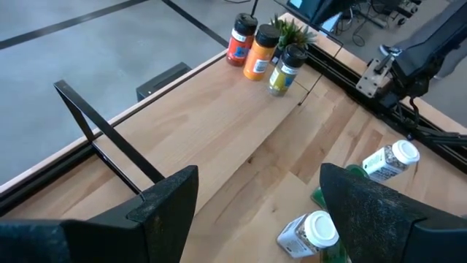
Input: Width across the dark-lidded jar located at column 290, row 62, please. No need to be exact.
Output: approximately 4 centimetres
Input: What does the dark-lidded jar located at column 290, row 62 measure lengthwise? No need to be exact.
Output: approximately 11 centimetres
